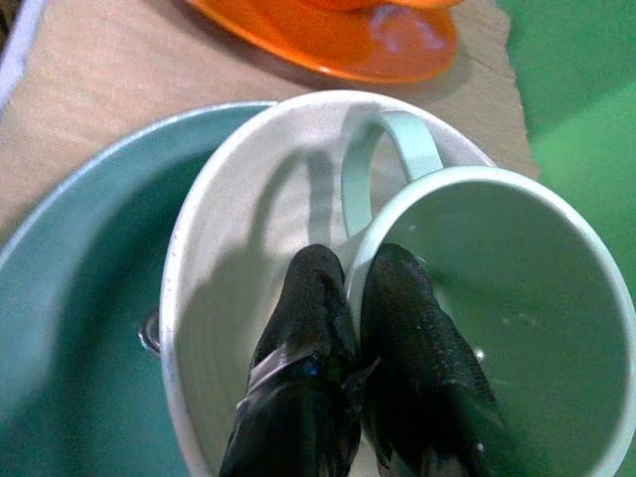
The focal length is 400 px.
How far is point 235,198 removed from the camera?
0.13m

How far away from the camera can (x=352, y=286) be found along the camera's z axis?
0.259 feet

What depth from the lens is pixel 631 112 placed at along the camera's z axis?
0.813 ft

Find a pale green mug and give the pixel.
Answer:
(517, 277)

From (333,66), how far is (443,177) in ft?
0.47

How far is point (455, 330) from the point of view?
6.7 centimetres

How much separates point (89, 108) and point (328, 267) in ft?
0.46

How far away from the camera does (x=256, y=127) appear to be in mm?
121

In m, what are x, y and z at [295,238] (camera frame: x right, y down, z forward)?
(-0.009, 0.002, 0.163)

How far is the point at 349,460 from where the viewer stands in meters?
0.06

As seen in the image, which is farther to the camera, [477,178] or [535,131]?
[535,131]

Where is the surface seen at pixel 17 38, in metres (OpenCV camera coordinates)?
(-0.120, -0.078, 0.160)

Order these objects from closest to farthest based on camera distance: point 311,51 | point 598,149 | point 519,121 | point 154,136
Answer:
1. point 154,136
2. point 311,51
3. point 598,149
4. point 519,121

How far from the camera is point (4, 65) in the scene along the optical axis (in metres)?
0.15

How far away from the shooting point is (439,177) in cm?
9.3

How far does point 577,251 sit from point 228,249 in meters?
0.10

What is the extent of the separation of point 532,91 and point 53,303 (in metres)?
0.34

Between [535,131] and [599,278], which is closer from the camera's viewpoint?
[599,278]
